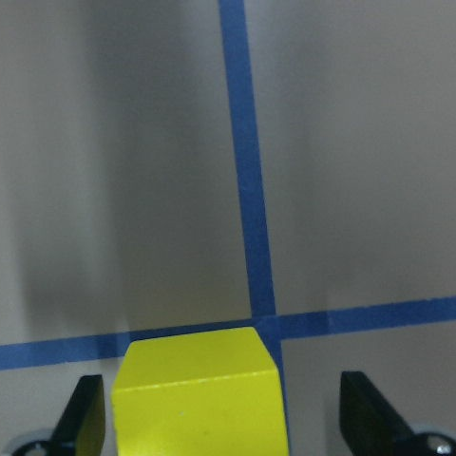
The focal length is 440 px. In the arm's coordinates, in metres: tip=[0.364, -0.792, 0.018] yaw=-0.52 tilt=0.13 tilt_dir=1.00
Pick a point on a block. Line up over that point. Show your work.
Block: pixel (197, 393)
Spot straight below the gripper: (220, 387)
Gap right in the picture ≈ -0.008 m
Gap up in the picture ≈ 0.010 m
Picture right, in the arm's axes = (cos(yaw), sin(yaw)) = (cos(-0.52), sin(-0.52)) = (0.868, -0.497)
Picture up, in the arm's axes = (-sin(yaw), cos(yaw)) = (0.497, 0.868)
Move = gap right × picture right + gap up × picture up = -0.008 × (0.868, -0.497) + 0.010 × (0.497, 0.868) = (-0.002, 0.013) m
New position = tip + move = (0.364, -0.792) + (-0.002, 0.013) = (0.362, -0.779) m
Distance to move = √((-0.002)² + 0.013²) = 0.013 m
Lined up before the move (within 0.02 m)? 0.013 < 0.02, so yes
